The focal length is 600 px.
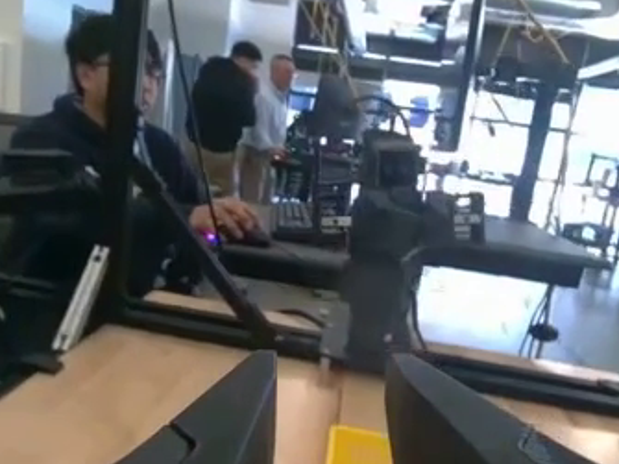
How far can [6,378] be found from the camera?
62.0 cm

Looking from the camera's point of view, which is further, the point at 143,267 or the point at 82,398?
the point at 143,267

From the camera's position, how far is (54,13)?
5.17m

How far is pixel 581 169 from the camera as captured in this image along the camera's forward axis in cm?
496.3

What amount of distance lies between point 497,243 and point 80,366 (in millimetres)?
786

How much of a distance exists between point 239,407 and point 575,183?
5.31m

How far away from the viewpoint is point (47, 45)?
517.0 centimetres

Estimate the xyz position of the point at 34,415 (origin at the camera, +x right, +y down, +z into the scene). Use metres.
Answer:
(-0.263, 0.175, 0.552)

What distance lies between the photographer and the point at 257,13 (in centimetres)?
519.7

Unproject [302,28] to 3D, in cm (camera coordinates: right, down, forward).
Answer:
(-6.7, -169.1, 514.2)

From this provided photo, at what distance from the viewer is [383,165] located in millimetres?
636

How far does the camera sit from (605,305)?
4840 millimetres

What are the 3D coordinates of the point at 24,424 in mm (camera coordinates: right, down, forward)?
(-264, 178, 535)

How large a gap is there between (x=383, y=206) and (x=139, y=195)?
1.253ft

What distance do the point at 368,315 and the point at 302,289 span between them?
1.169 ft

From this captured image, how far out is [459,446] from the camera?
72 millimetres

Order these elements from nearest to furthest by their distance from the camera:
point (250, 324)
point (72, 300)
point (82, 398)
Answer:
1. point (82, 398)
2. point (72, 300)
3. point (250, 324)

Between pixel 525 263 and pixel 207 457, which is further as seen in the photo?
pixel 525 263

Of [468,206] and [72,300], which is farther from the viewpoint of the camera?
[72,300]

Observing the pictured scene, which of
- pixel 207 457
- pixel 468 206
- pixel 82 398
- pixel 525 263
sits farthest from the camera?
pixel 525 263

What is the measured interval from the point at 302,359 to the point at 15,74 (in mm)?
5083

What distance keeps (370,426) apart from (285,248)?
1.818 ft

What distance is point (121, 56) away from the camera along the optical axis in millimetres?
756
